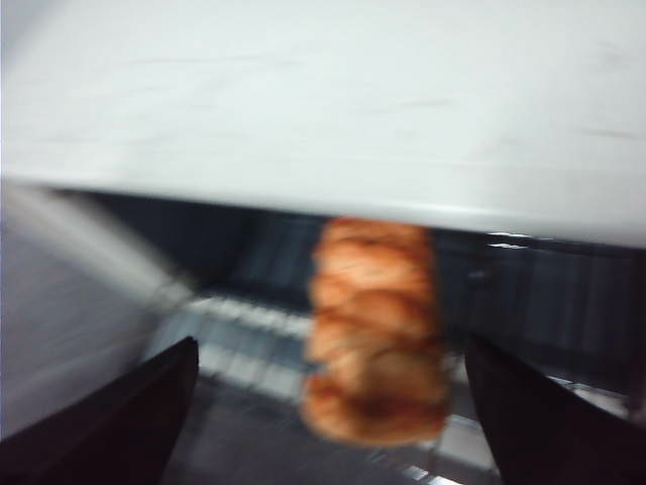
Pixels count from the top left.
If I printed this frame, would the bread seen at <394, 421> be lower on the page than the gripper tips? Yes.
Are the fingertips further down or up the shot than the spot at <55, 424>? Up.
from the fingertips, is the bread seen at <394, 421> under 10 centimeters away Yes.
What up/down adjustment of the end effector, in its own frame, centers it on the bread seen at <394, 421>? 3.9 centimeters down.
